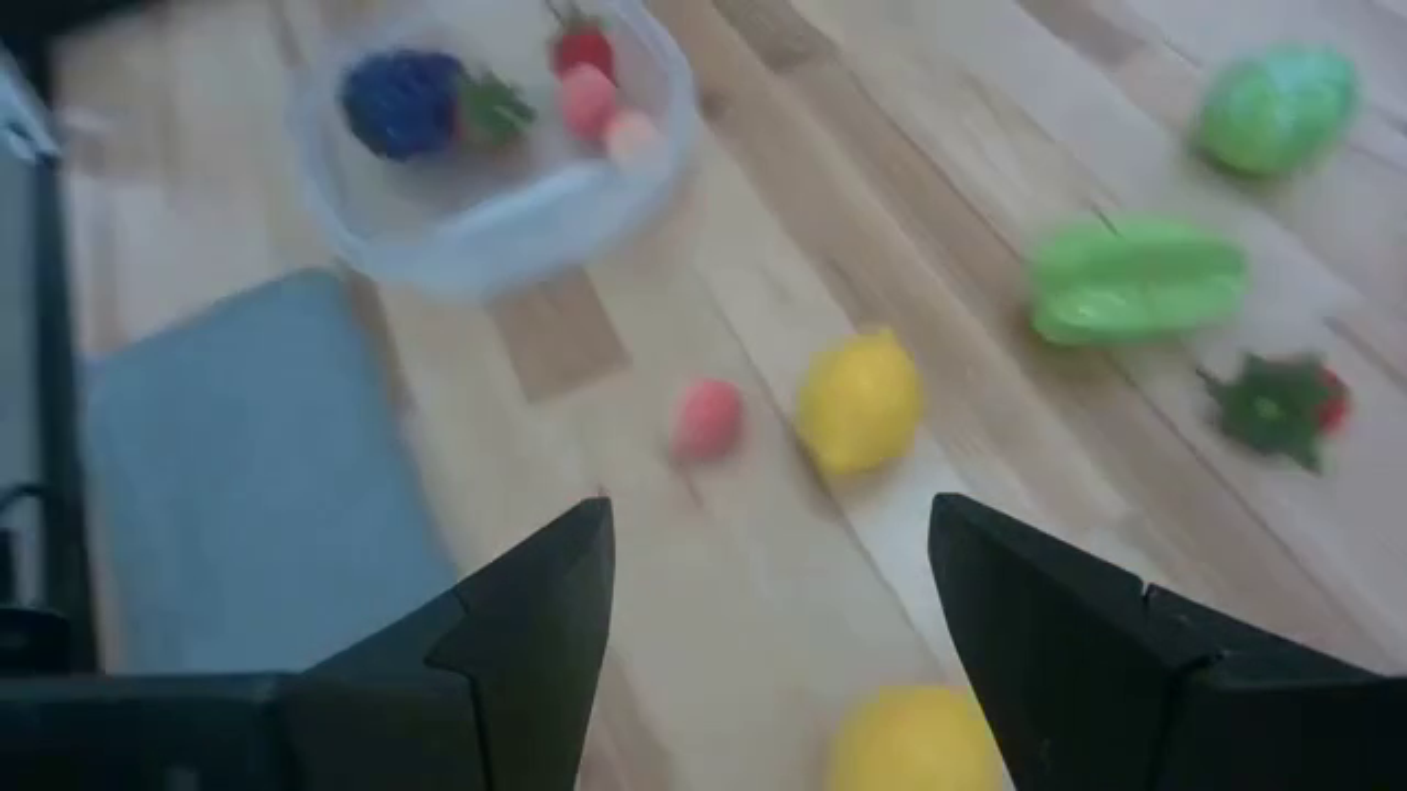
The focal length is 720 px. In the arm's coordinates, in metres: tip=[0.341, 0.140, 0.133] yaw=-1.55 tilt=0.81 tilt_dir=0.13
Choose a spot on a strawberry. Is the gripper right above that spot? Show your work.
Strawberry: pixel (579, 45)
Where the gripper would land: (788, 644)
Offset right in the image ~ -0.086 m
Offset up in the image ~ 0.269 m
Image right, in the arm's axes = (cos(yaw), sin(yaw)) = (cos(-1.55), sin(-1.55)) = (0.021, -1.000)
Image up, in the arm's axes = (-sin(yaw), cos(yaw)) = (1.000, 0.021)
Move = offset right * image right + offset up * image up = -0.086 * (0.021, -1.000) + 0.269 * (1.000, 0.021) = (0.267, 0.092) m
Target = tip + move = (0.341, 0.140) + (0.267, 0.092) = (0.608, 0.232) m
Distance to move = sqrt(0.267**2 + 0.092**2) = 0.282 m
Lined up (within 0.02 m)? 0.282 >= 0.02, so no
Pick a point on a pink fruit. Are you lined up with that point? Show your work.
Pink fruit: pixel (588, 88)
Where the gripper would land: (788, 644)
Offset right in the image ~ -0.082 m
Offset up in the image ~ 0.243 m
Image right, in the arm's axes = (cos(yaw), sin(yaw)) = (cos(-1.55), sin(-1.55)) = (0.021, -1.000)
Image up, in the arm's axes = (-sin(yaw), cos(yaw)) = (1.000, 0.021)
Move = offset right * image right + offset up * image up = -0.082 * (0.021, -1.000) + 0.243 * (1.000, 0.021) = (0.241, 0.087) m
Target = tip + move = (0.341, 0.140) + (0.241, 0.087) = (0.582, 0.227) m
Distance to move = sqrt(0.241**2 + 0.087**2) = 0.256 m
Lined up (within 0.02 m)? 0.256 >= 0.02, so no
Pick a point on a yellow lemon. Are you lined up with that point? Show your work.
Yellow lemon: pixel (862, 387)
Where the gripper would land: (788, 644)
Offset right in the image ~ 0.029 m
Offset up in the image ~ 0.077 m
Image right, in the arm's axes = (cos(yaw), sin(yaw)) = (cos(-1.55), sin(-1.55)) = (0.021, -1.000)
Image up, in the arm's axes = (-sin(yaw), cos(yaw)) = (1.000, 0.021)
Move = offset right * image right + offset up * image up = 0.029 * (0.021, -1.000) + 0.077 * (1.000, 0.021) = (0.078, -0.027) m
Target = tip + move = (0.341, 0.140) + (0.078, -0.027) = (0.419, 0.113) m
Distance to move = sqrt(0.078**2 + (-0.027)**2) = 0.083 m
Lined up (within 0.02 m)? 0.083 >= 0.02, so no
